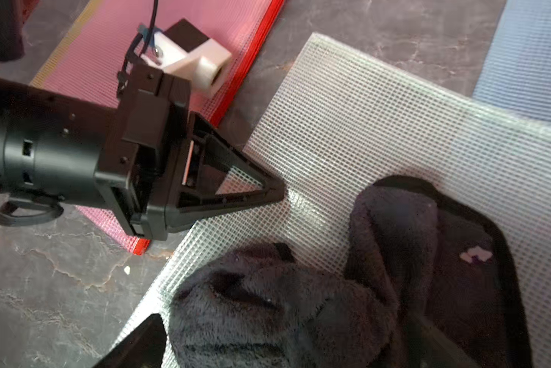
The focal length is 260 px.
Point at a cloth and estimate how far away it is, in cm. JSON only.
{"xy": [288, 338], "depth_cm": 13.6}
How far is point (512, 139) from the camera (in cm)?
16.5
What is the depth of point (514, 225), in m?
0.15
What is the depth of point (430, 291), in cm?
15.5
